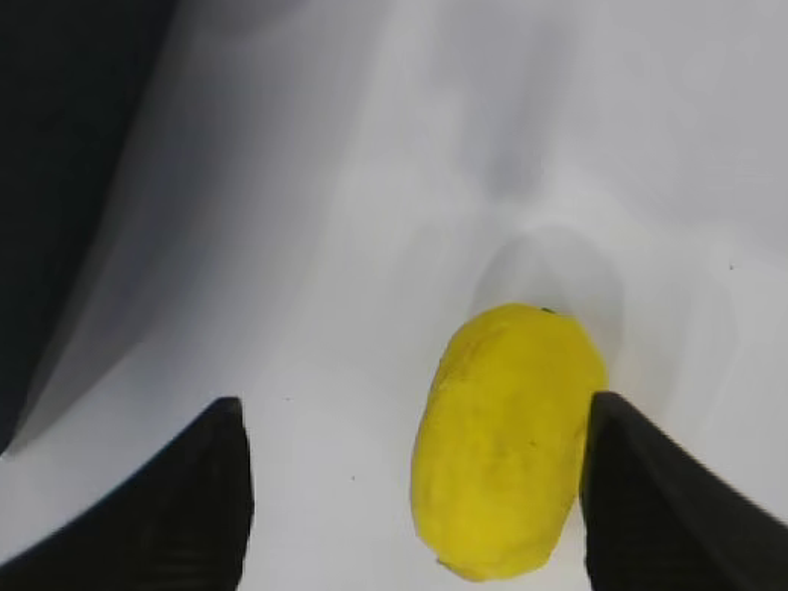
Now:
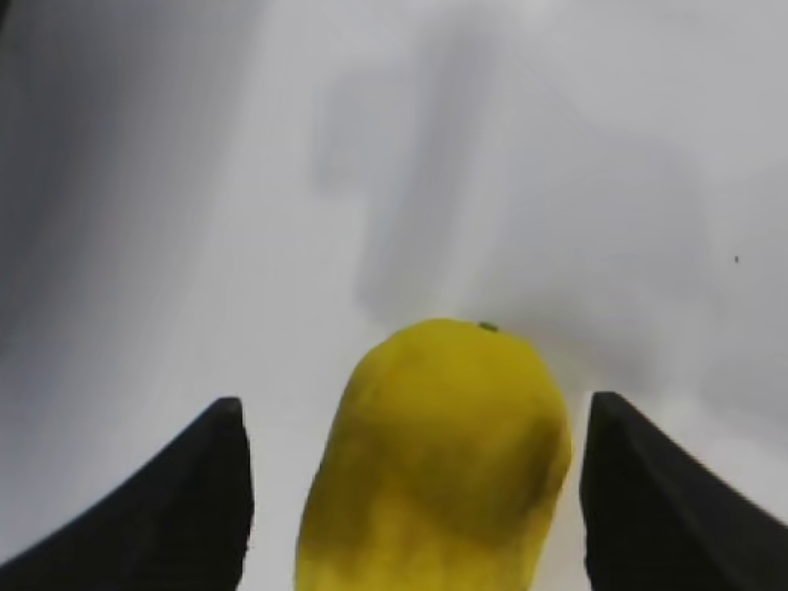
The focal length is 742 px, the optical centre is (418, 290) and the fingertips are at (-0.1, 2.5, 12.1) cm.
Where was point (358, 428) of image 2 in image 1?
[453, 381]
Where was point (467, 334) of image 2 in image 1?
[533, 316]
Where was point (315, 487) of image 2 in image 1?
[426, 416]
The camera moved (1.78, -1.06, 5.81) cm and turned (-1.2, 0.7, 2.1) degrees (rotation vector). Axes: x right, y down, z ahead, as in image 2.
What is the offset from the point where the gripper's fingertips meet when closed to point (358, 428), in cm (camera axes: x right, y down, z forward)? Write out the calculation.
In image 1: (453, 381)
Lens distortion: small
With the camera's turn undone = (453, 381) rotated by (1.2, -0.7, -2.1) degrees = (447, 364)
Shift in x = 447 - 358 = 89 px
Pixels from centre = 447 - 418 = 29 px
Depth = (focal length * move right - pixels from centre * move ahead) / shift = (742 * 1.78 - 29 * 5.81) / 89 = (1320.76 - 168.49) / 89 = 1152.27 / 89 = 12.9 cm
Right of the camera = (x - centre x) * depth / focal length = (358 - 418) * 12.9 / 742 = -1.0 cm
Down from the camera = (y - centre y) * depth / focal length = (428 - 290) * 12.9 / 742 = 2.4 cm
From the fingertips = (right, down, depth) - fingertips = (-1.0, 2.4, 12.9) - (-0.1, 2.5, 12.1) = (-0.9, -0.1, 0.8) cm
Would the fingertips close on that exact spot? maybe
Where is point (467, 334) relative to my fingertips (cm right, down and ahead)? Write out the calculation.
In image 1: (533, 316)
Lens distortion: small
With the camera's turn undone = (533, 316) rotated by (1.2, -0.7, -2.1) degrees = (524, 296)
Shift in x = 524 - 467 = 57 px
Pixels from centre = 524 - 418 = 106 px
Depth = (focal length * move right - pixels from centre * move ahead) / shift = (742 * 1.78 - 106 * 5.81) / 57 = (1320.76 - 615.86) / 57 = 704.9 / 57 = 12.4 cm
Right of the camera = (x - centre x) * depth / focal length = (467 - 418) * 12.4 / 742 = 0.8 cm
Down from the camera = (y - centre y) * depth / focal length = (334 - 290) * 12.4 / 742 = 0.7 cm
From the fingertips = (right, down, depth) - fingertips = (0.8, 0.7, 12.4) - (-0.1, 2.5, 12.1) = (0.9, -1.8, 0.3) cm
Would the fingertips close on that exact spot? maybe
